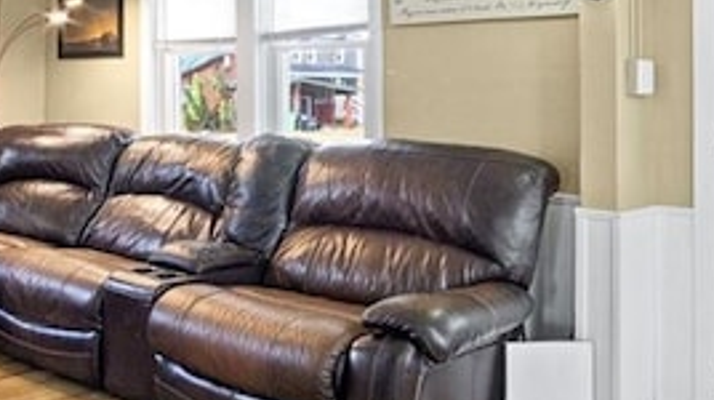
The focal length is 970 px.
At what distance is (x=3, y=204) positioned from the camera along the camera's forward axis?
4.99 metres

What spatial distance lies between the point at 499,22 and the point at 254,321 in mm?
1557

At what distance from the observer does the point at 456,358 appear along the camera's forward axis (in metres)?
3.14

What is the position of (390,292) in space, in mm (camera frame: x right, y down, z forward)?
(111, 325, 3541)

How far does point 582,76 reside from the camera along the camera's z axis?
3.48 m

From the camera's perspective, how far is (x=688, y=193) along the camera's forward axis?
3.52 meters

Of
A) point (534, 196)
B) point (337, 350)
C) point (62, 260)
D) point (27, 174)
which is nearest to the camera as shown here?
point (337, 350)

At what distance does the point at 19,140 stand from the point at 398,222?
2.48m

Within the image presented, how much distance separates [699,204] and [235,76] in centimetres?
235

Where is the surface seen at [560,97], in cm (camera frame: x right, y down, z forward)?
(75, -39, 370)

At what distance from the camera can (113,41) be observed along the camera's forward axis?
550 cm

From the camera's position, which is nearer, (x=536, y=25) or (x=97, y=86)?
(x=536, y=25)

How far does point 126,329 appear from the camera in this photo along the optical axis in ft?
12.1

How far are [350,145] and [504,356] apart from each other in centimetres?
109

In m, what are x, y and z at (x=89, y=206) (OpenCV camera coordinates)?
(-1.36, 0.04, 4.79)

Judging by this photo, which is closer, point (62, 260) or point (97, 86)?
point (62, 260)

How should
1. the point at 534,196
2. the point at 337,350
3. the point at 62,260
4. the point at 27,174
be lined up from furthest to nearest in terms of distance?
the point at 27,174 → the point at 62,260 → the point at 534,196 → the point at 337,350

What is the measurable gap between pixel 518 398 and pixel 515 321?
27cm

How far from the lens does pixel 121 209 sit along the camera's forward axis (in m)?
4.60

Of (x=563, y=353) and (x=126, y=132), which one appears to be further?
(x=126, y=132)

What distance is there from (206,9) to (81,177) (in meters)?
1.11

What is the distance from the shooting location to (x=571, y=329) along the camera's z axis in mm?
3718

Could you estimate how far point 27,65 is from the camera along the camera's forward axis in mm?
5904
